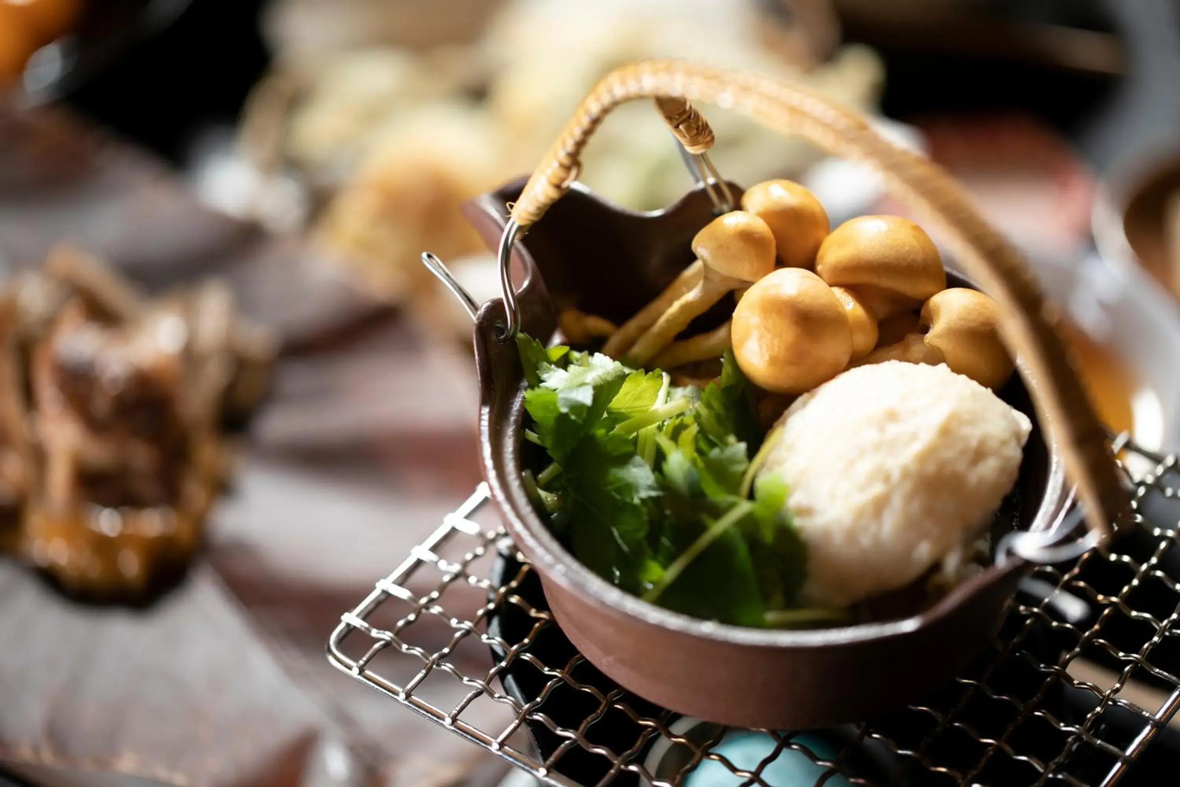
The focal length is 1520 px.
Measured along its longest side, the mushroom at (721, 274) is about 47 millimetres.
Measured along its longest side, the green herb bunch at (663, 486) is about 93 millimetres.
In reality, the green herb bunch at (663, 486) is 56 millimetres wide.
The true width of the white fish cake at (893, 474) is 60 millimetres.
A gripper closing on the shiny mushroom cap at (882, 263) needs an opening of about 31 millimetres.
